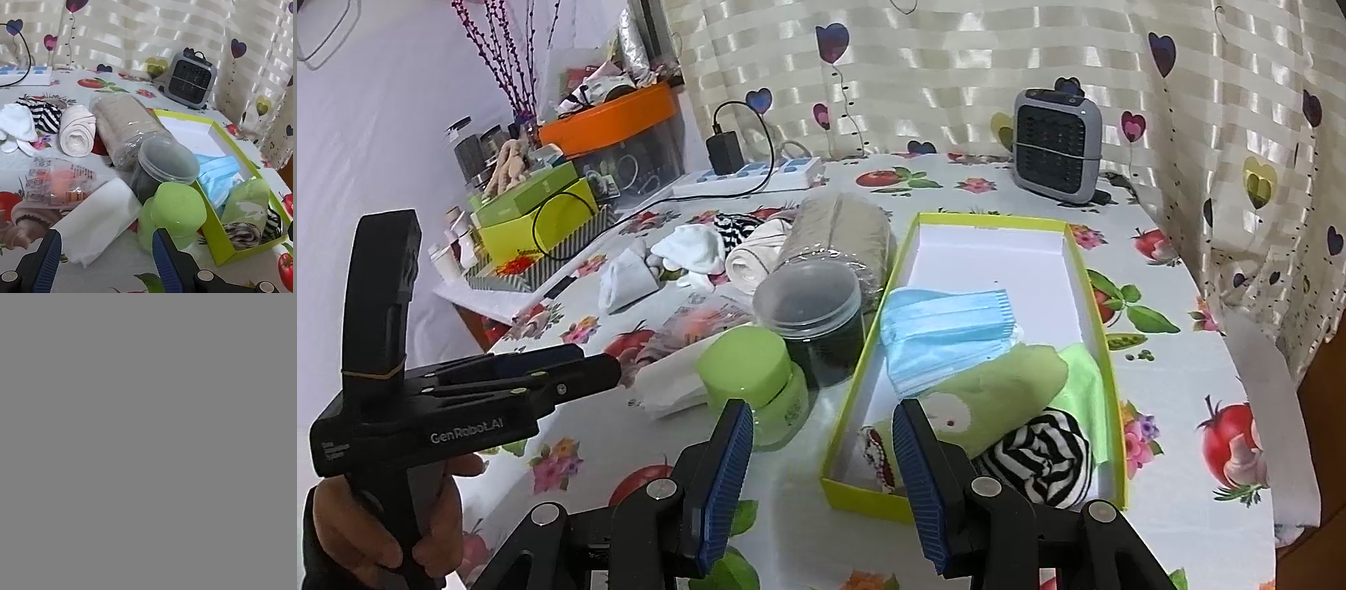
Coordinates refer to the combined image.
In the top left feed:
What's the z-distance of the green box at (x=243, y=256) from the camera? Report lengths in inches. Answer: 8.2 inches
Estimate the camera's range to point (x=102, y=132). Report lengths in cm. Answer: 28.8 centimeters
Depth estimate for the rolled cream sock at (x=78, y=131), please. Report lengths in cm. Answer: 25.8 centimeters
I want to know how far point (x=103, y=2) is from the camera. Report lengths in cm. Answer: 46.1 centimeters
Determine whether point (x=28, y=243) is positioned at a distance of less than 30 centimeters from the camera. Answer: yes
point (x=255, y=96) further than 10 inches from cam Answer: yes
